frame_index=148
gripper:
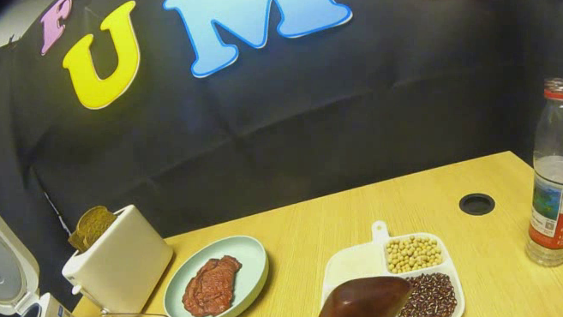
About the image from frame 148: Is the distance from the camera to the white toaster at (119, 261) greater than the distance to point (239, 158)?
No.
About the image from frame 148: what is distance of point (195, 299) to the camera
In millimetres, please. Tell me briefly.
358 millimeters from the camera.
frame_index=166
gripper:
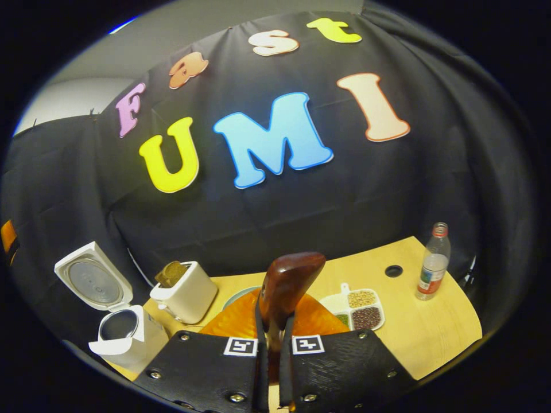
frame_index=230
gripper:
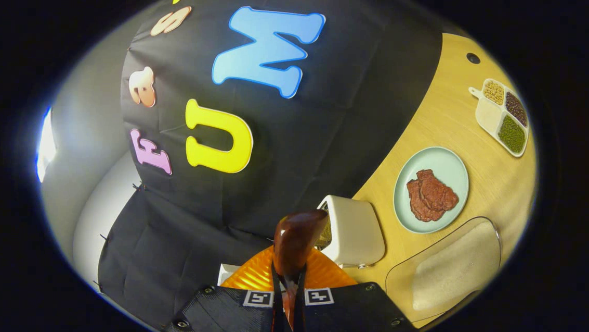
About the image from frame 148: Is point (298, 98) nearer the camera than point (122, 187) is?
Yes.
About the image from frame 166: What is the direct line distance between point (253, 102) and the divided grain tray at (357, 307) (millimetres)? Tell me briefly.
Around 737 millimeters, point to point.
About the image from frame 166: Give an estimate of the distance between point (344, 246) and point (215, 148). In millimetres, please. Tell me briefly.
roughly 588 millimeters
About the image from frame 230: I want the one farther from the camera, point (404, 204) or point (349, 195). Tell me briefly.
Point (349, 195) is further.
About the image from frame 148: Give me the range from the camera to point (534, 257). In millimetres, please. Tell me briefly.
Roughly 172 millimeters from the viewpoint.
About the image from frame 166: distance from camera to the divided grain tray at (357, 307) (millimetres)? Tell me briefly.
About 340 millimeters from the camera.
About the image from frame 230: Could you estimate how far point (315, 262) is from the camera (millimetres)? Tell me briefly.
Approximately 99 millimeters.
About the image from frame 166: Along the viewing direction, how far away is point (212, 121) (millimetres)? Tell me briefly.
Maybe 567 millimeters.
